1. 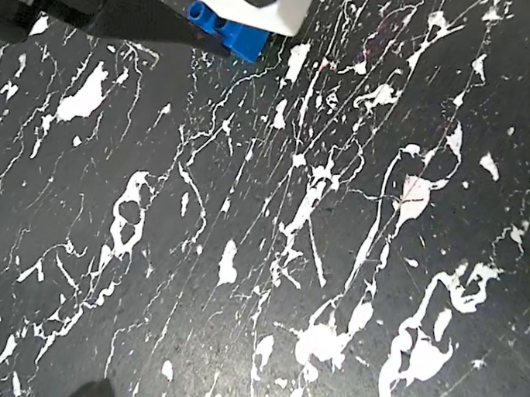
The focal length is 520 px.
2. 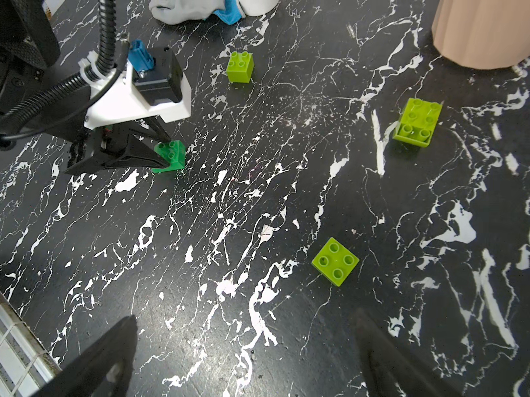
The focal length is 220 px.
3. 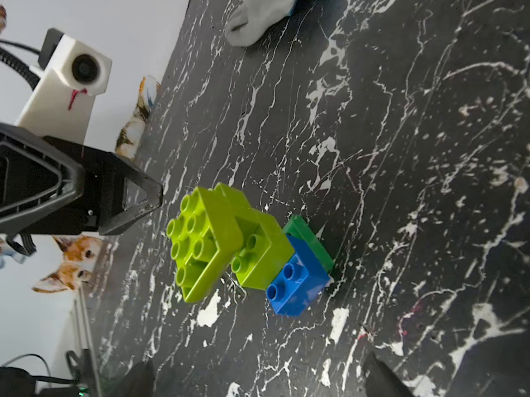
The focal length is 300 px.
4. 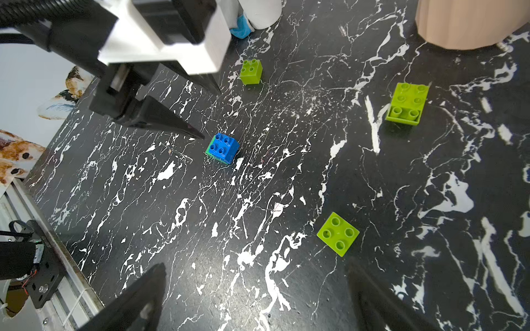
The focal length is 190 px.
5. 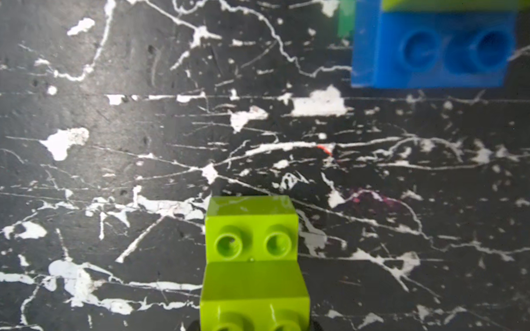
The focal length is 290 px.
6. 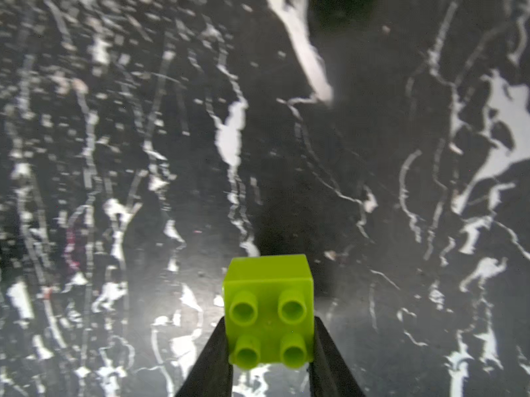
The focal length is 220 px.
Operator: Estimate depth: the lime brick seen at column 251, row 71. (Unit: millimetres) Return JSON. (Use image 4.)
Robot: {"estimate_mm": 318}
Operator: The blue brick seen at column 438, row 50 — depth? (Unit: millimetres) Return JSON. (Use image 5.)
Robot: {"estimate_mm": 67}
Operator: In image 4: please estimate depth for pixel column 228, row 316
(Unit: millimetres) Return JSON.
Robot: {"estimate_mm": 231}
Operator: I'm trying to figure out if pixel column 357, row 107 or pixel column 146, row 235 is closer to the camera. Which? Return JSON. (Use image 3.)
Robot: {"estimate": "pixel column 357, row 107"}
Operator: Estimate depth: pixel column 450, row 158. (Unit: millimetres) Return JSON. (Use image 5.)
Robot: {"estimate_mm": 118}
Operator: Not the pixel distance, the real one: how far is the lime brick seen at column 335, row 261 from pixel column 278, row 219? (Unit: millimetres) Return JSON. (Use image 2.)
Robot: {"estimate_mm": 76}
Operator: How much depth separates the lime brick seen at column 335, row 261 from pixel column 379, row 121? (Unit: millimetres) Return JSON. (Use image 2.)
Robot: {"estimate_mm": 59}
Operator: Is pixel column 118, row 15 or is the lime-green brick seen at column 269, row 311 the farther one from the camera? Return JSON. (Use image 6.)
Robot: {"estimate": "pixel column 118, row 15"}
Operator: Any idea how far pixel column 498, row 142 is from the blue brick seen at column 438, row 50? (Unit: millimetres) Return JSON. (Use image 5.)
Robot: {"estimate_mm": 74}
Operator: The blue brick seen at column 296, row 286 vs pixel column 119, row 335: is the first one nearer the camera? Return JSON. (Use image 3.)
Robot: {"estimate": true}
